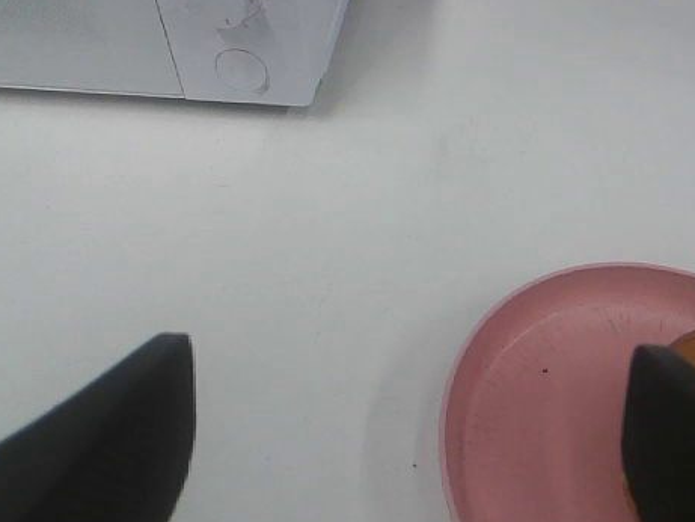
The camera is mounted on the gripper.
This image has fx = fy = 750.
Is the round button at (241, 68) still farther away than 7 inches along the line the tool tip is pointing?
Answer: yes
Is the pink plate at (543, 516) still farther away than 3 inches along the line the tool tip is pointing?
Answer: yes
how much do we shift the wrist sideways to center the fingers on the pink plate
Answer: right: 2.3 inches
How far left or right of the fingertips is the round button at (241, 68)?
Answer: left: 4.4 inches
